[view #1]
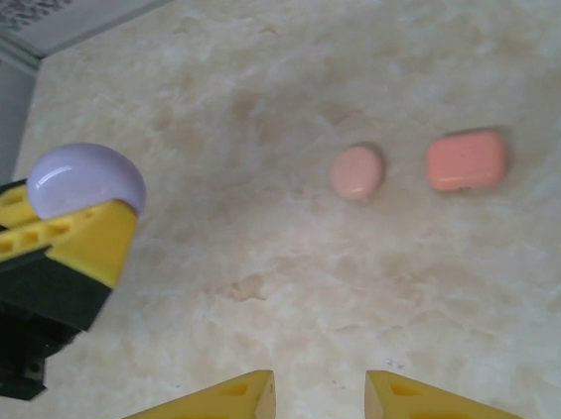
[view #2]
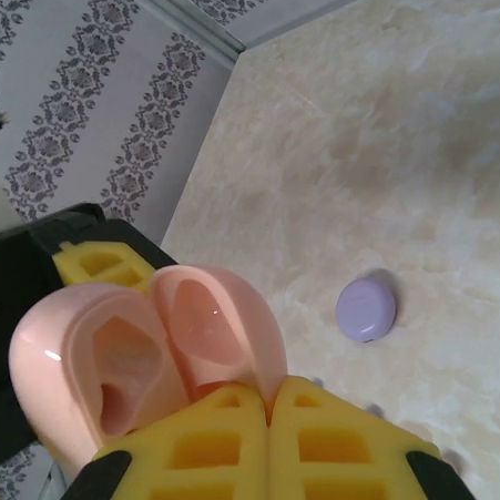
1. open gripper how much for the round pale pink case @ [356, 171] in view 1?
~1.9in
